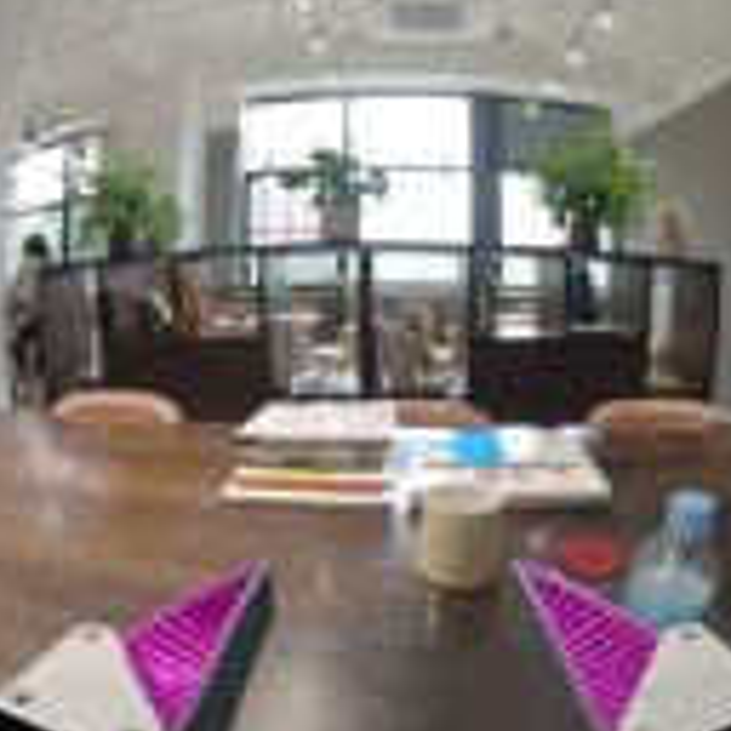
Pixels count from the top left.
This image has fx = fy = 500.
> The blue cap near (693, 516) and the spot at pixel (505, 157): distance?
6.76 m
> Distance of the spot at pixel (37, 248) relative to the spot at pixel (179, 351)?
1.98 m
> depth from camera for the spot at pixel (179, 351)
1.89 m
